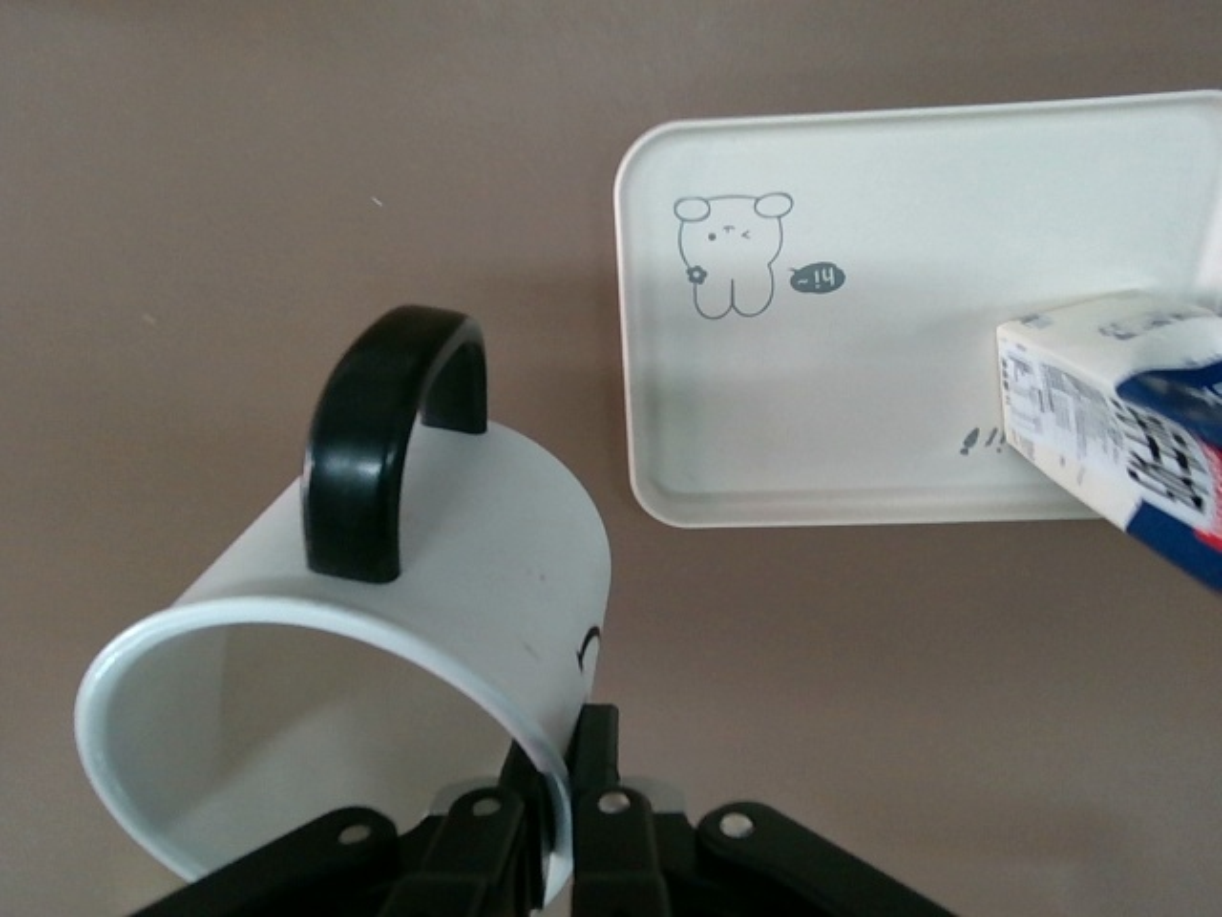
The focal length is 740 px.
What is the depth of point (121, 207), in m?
0.393
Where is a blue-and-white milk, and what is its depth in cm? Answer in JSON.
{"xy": [1127, 430], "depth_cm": 30.0}
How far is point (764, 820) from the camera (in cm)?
10.9
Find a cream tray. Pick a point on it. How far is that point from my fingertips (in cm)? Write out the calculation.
Where the fingertips would meet: at (570, 746), depth ≈ 16.4 cm
Cream tray: at (841, 409), depth ≈ 41.5 cm
Forward = object depth − fingertip depth = 41.5 − 16.4 = 25.1 cm
Right of the fingertips ≈ 13.6 cm
Down from the fingertips ≈ -9.4 cm
Total distance = √(forward² + right² + down²) = √(25.1² + 13.6² + (-9.4)²) = 30.1 cm
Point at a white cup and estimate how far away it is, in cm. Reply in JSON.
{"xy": [411, 574], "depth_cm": 13.4}
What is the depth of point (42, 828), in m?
0.593
